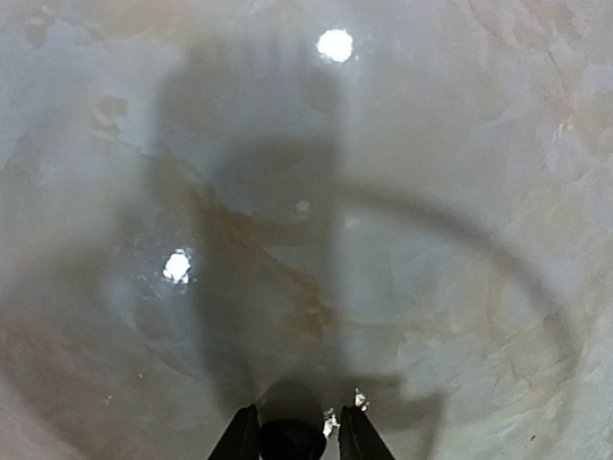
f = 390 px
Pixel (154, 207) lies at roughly 7.7 cm from the camera.
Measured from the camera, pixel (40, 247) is 7.8 cm away.
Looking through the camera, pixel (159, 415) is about 9.6 cm away.
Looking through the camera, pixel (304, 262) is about 8.2 cm away.
